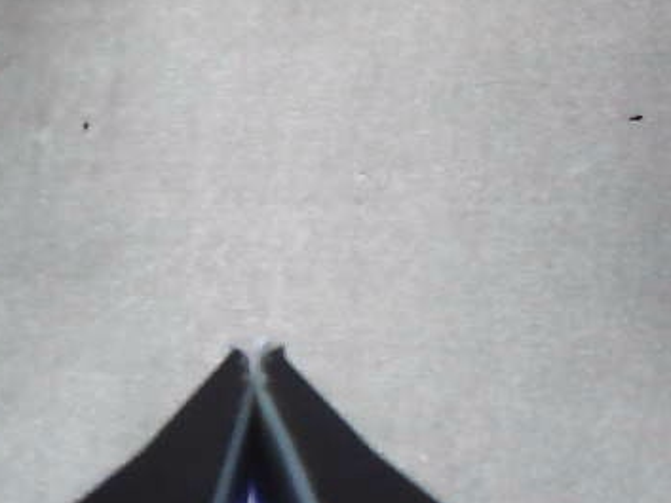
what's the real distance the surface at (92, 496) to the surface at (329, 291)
28.0 cm
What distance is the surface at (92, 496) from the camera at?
8.6 cm
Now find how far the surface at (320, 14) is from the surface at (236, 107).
5.9 cm
